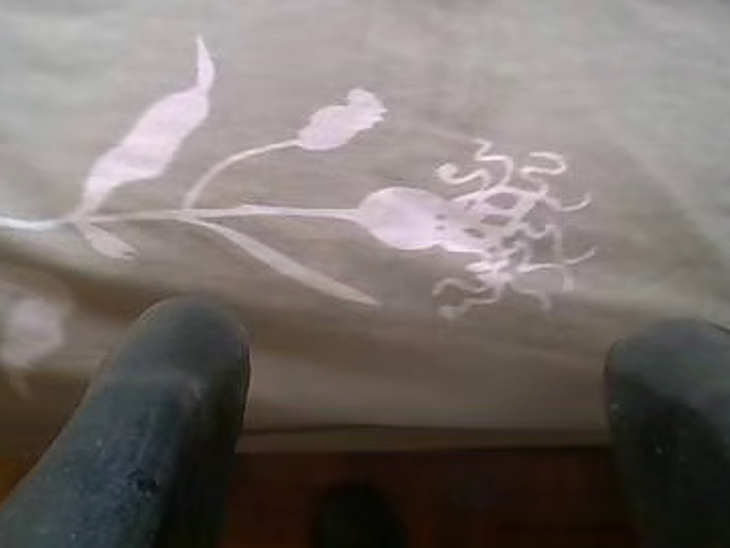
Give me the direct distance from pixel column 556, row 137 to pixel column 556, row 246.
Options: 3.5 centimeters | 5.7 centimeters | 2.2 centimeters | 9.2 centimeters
3.5 centimeters

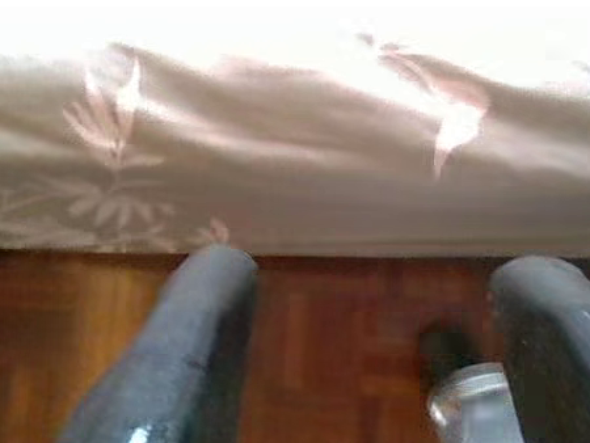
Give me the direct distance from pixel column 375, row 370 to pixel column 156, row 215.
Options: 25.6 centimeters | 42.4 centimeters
42.4 centimeters

